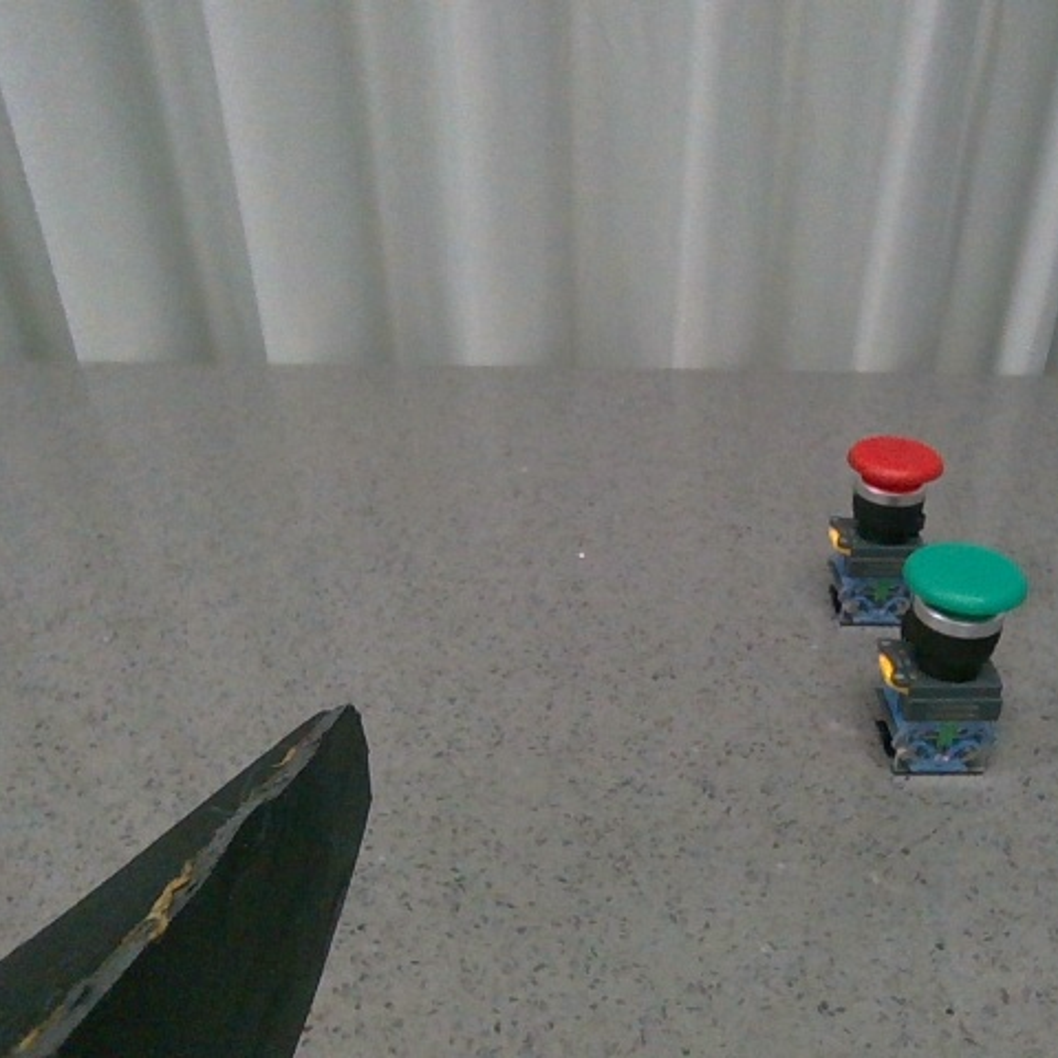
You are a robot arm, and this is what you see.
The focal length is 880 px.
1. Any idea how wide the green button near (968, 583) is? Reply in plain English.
I'd put it at 3.6 centimetres.
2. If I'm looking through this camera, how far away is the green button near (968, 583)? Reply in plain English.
Estimated at 27.5 centimetres.
